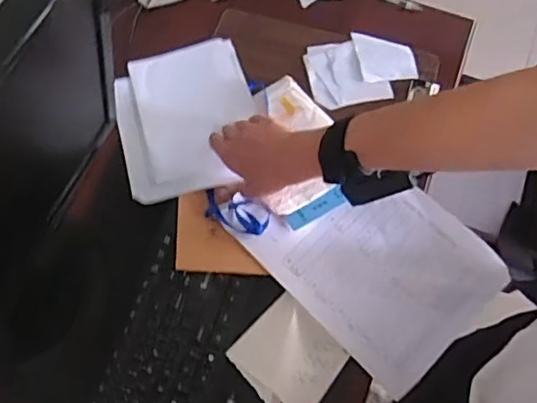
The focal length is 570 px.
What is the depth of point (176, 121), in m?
0.774
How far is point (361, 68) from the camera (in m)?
0.800
